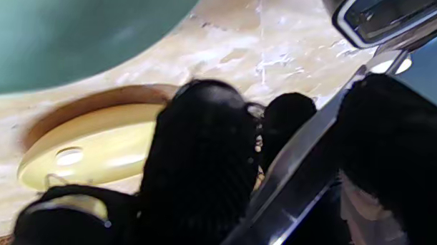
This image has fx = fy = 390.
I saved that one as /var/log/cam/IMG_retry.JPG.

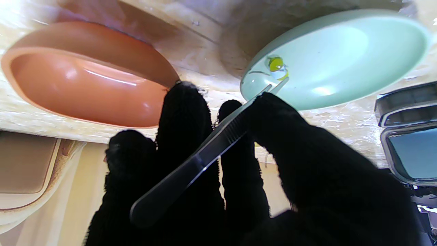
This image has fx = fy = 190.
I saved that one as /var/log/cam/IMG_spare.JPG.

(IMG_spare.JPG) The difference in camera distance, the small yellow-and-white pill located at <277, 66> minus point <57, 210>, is -19 cm.
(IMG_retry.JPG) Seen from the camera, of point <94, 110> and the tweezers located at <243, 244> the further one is point <94, 110>.
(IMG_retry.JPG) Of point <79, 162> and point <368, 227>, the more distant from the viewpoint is point <368, 227>.
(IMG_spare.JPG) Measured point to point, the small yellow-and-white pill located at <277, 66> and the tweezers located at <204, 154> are 8 cm apart.
